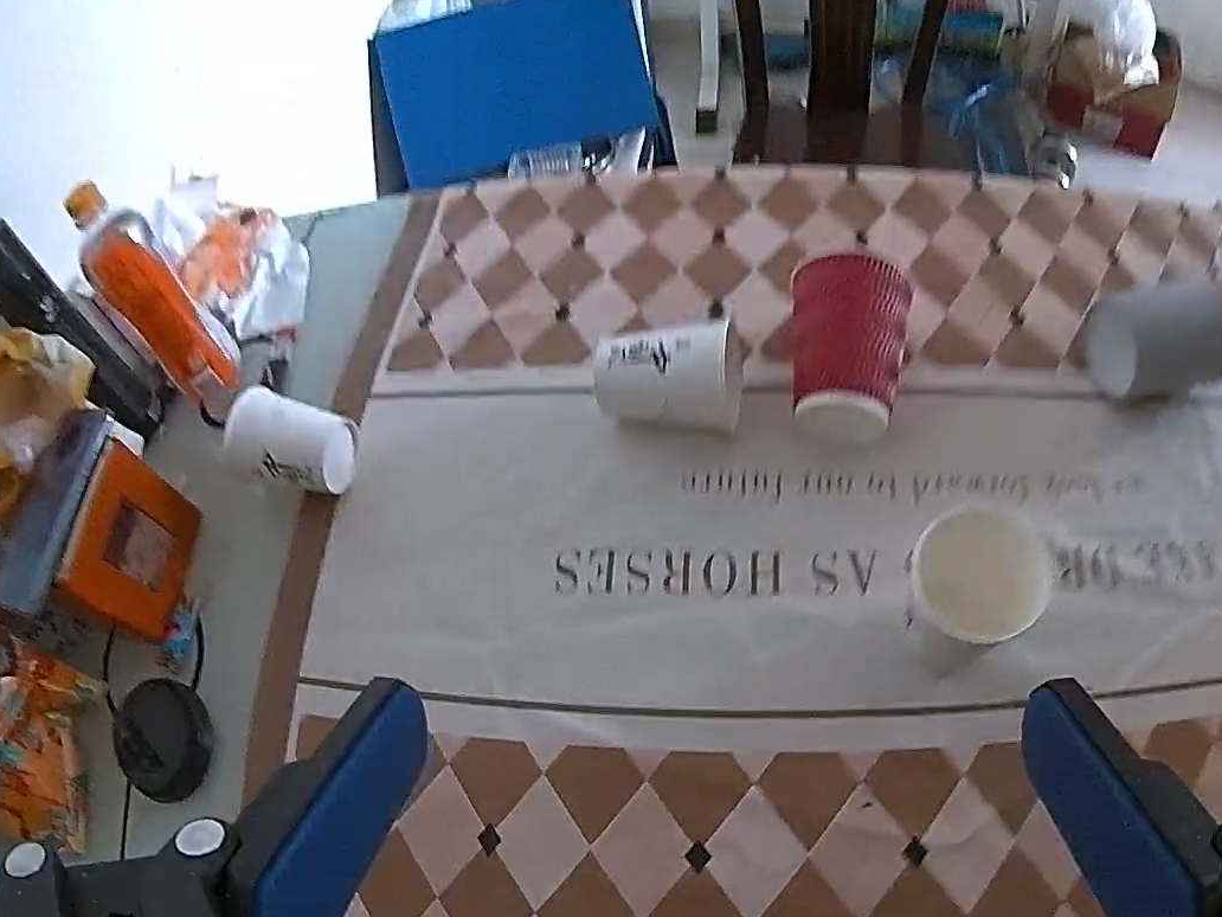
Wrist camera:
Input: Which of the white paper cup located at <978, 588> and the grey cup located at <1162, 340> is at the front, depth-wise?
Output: The white paper cup.
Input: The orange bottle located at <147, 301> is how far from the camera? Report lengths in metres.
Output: Around 0.428m.
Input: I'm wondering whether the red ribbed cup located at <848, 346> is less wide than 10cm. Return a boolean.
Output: True
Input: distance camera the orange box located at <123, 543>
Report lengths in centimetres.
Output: Around 38.7cm.
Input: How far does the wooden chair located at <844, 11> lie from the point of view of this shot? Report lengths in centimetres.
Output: Around 109.2cm.
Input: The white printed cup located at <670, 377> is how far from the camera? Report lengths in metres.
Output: Around 0.457m.
